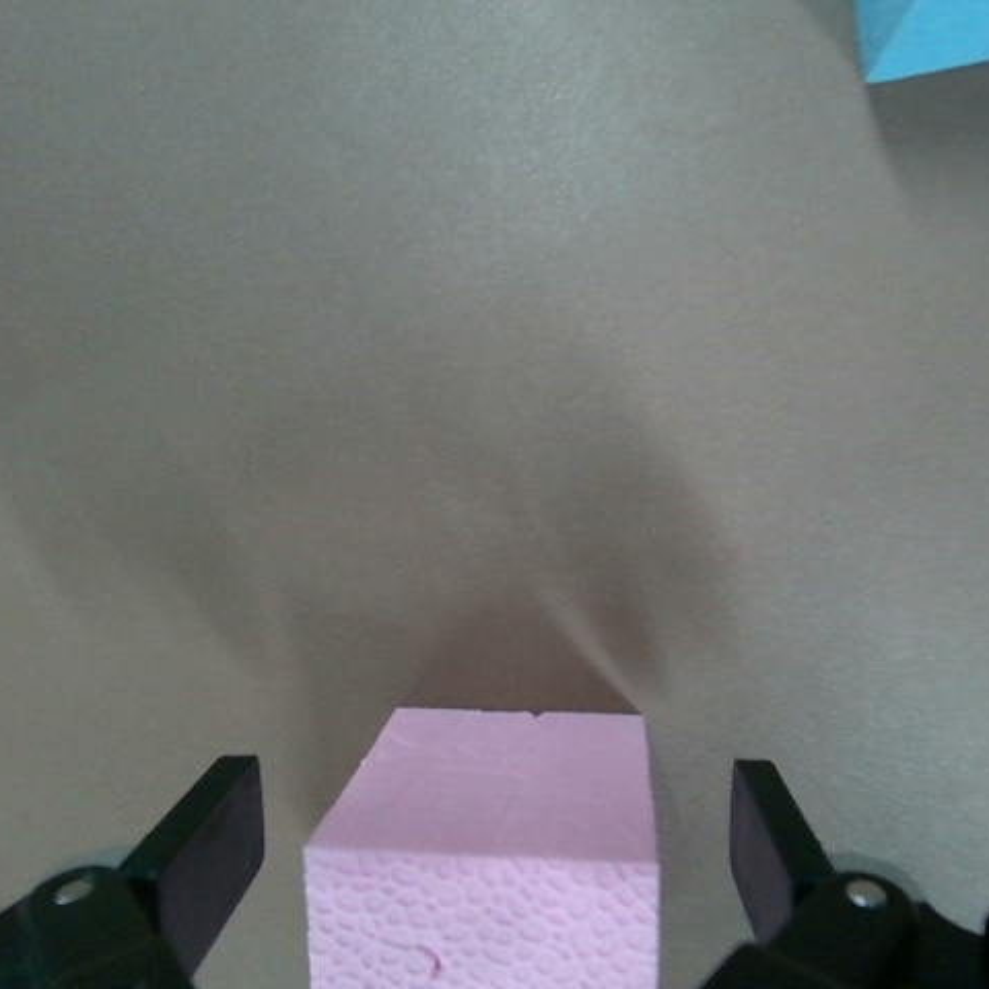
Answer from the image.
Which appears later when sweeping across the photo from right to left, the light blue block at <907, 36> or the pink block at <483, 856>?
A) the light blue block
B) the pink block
B
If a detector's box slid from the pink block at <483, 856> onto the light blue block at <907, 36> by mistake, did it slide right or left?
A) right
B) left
A
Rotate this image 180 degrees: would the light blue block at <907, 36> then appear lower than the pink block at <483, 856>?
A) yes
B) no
A
